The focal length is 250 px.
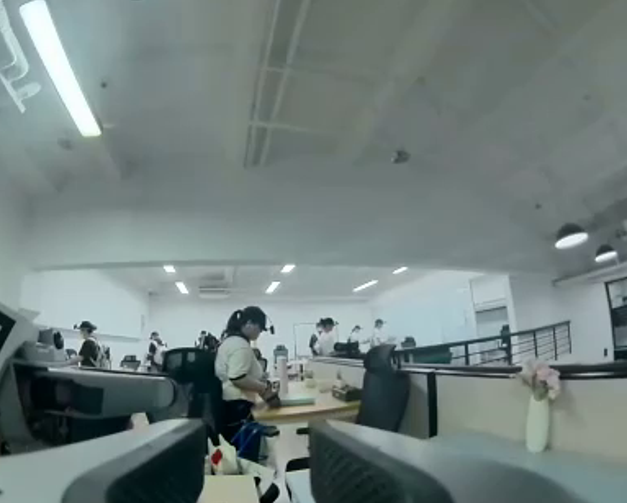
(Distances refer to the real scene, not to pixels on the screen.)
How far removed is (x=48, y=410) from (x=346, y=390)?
1785mm

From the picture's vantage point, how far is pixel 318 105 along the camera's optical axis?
257.7cm

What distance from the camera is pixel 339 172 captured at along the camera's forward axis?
3376mm

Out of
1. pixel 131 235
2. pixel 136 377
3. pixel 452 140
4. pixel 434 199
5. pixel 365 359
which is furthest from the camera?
pixel 434 199

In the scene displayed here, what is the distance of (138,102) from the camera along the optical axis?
74.05 inches

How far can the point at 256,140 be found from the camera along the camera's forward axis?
266.6 centimetres

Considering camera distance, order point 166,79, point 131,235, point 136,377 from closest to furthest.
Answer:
1. point 136,377
2. point 166,79
3. point 131,235

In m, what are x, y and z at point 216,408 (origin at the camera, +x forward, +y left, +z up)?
(1.226, 0.563, -0.959)

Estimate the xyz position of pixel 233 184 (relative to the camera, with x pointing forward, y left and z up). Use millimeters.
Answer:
(2897, 944, 842)

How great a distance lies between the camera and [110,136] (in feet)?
6.776

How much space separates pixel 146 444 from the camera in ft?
0.166

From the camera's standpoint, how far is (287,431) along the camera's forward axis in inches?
103.82

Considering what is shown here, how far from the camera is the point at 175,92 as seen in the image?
6.407 ft

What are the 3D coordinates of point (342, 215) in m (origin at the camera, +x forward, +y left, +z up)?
(3.240, -0.378, 0.460)

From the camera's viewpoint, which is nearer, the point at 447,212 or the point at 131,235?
the point at 131,235

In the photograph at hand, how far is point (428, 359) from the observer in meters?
3.294

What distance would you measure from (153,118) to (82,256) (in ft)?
5.723

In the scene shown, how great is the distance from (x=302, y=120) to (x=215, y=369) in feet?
8.755

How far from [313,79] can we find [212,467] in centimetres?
315.4

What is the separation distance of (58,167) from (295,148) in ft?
9.743

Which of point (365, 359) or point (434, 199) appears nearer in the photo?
point (365, 359)

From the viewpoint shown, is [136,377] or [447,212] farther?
[447,212]

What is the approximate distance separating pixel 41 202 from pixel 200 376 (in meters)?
3.248
